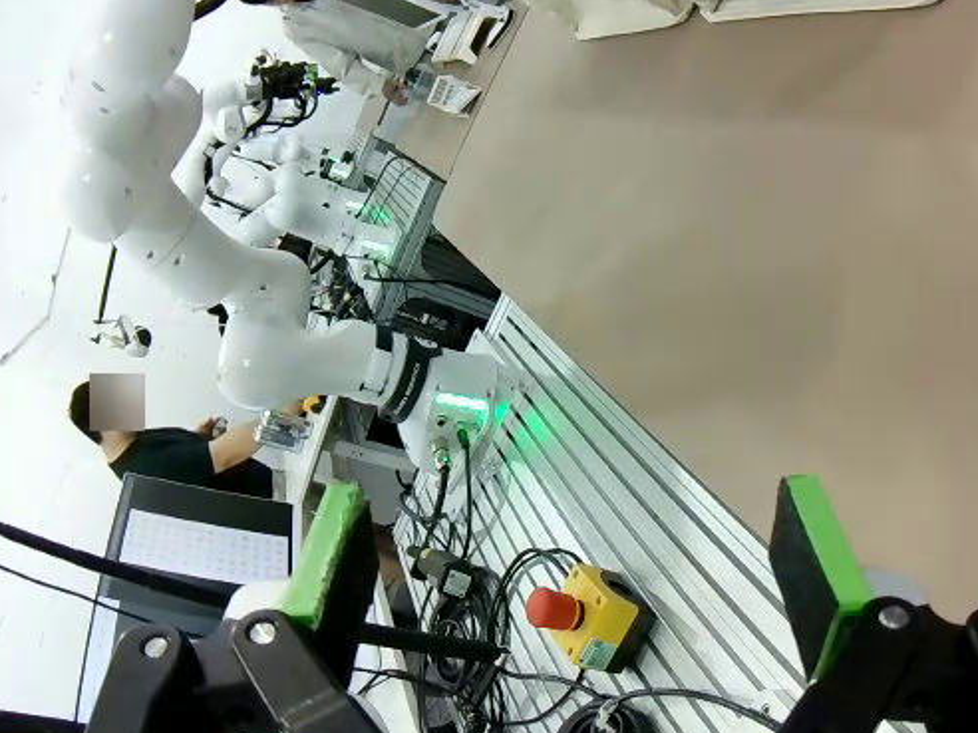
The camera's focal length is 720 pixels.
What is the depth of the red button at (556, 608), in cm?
64.0
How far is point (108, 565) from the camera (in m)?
0.520
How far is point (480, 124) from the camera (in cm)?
109.4
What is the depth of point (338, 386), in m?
0.936
